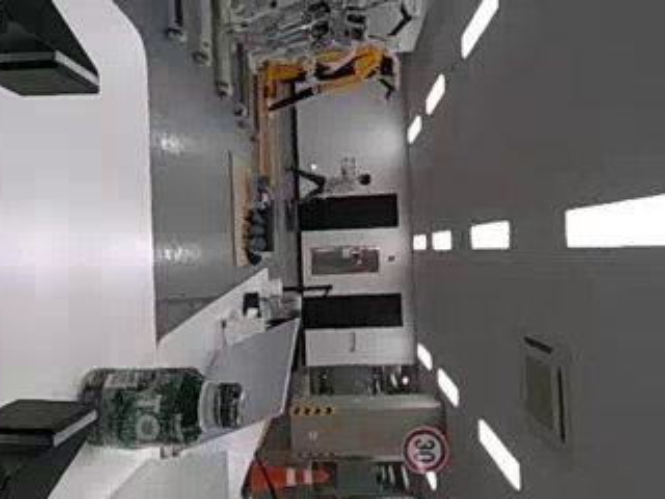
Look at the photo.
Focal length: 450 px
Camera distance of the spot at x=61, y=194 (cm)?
~36.0 centimeters.

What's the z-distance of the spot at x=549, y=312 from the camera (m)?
~3.471 meters.

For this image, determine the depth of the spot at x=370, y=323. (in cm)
~759.0 centimeters.

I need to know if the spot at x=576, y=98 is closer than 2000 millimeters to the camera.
No.

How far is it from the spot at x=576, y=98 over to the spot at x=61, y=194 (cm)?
~346.2 centimeters.

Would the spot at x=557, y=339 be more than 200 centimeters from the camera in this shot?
Yes.

